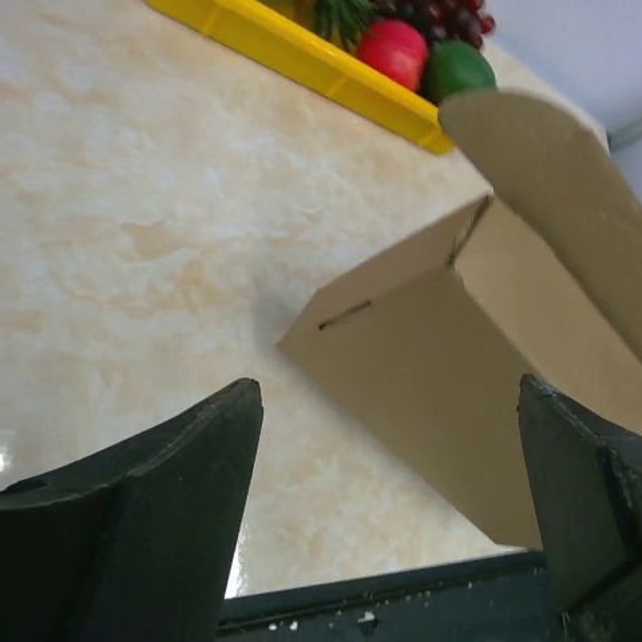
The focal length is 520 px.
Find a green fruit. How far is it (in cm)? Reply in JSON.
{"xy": [459, 67], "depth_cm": 50.4}
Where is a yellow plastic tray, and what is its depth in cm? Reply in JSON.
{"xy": [257, 30], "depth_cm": 43.4}
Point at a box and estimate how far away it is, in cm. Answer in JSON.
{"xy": [551, 280], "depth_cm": 27.9}
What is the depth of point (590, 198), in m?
0.263
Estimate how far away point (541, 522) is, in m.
0.125
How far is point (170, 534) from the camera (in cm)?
8.8
